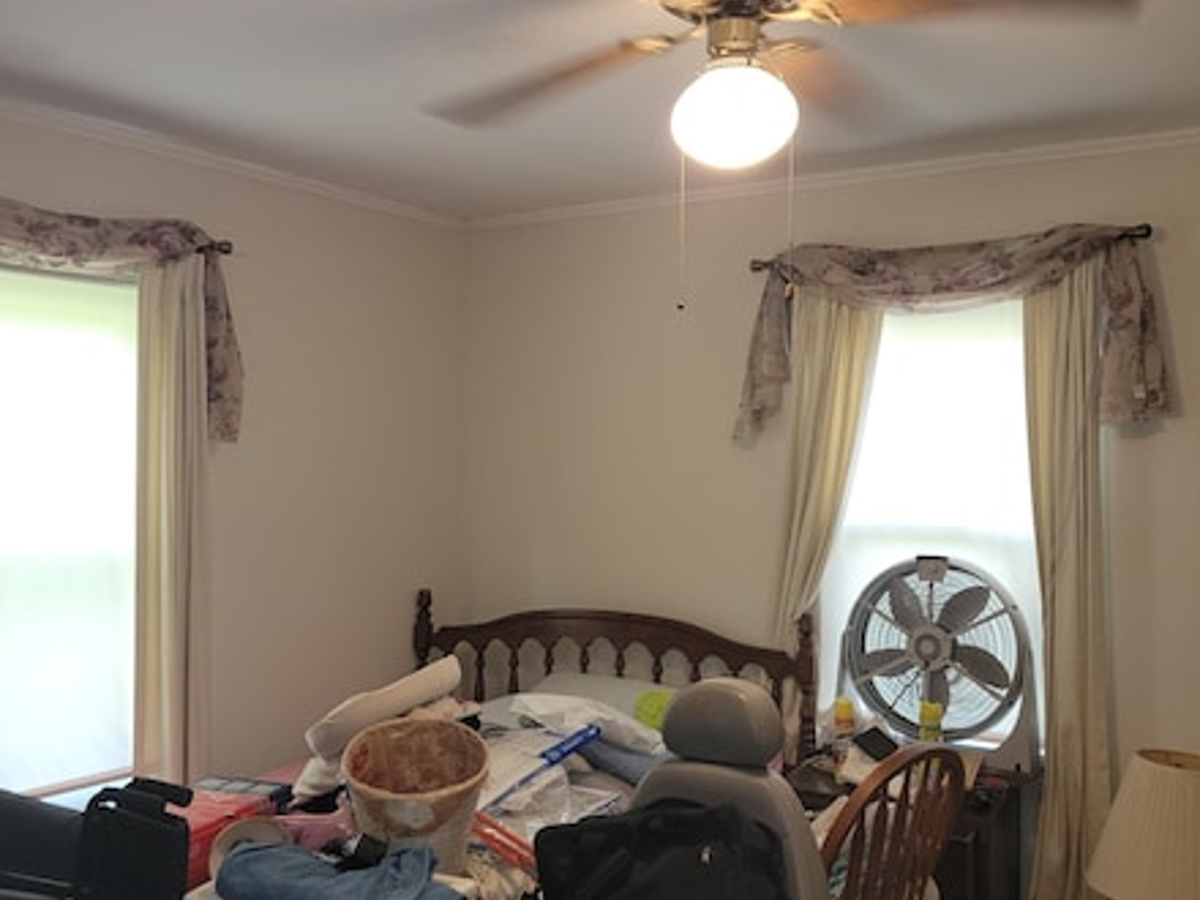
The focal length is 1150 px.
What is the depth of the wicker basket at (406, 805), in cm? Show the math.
Endpoints: (448, 717), (448, 875)
Real span: about 31.4 cm
Apparent span = 875 - 717 = 158 px
Distance = focal length * real span / apparent span = 1150 * 31.4 / 158 = 228.5 cm
